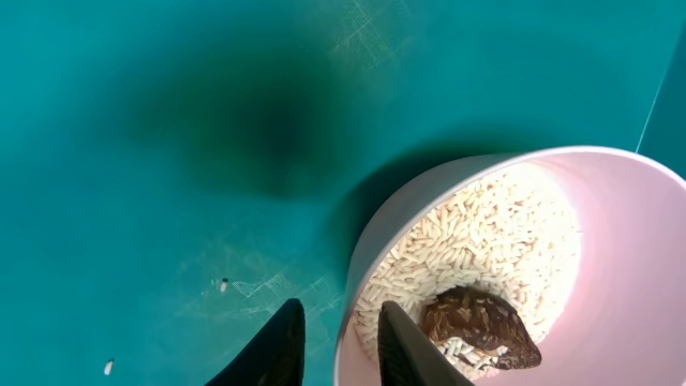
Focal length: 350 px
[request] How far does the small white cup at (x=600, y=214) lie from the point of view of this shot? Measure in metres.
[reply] Its depth is about 0.127 metres.
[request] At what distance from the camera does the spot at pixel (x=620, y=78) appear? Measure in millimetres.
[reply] Maybe 136 millimetres.
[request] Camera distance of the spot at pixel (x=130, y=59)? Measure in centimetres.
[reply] Roughly 11.3 centimetres from the viewpoint.
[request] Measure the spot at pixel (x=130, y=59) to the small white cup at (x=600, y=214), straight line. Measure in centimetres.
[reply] My estimate is 17.4 centimetres.
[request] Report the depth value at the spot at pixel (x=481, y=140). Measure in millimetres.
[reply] 136 millimetres or so.
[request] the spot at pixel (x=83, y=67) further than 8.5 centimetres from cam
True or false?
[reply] True.
